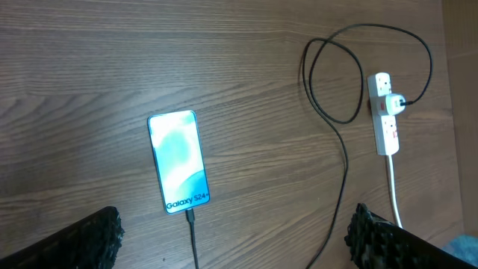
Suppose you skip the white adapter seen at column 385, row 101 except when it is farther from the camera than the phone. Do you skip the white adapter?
No.
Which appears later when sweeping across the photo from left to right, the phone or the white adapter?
The white adapter.
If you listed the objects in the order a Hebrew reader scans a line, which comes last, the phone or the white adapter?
The phone.
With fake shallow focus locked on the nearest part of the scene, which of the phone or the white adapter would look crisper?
The phone.
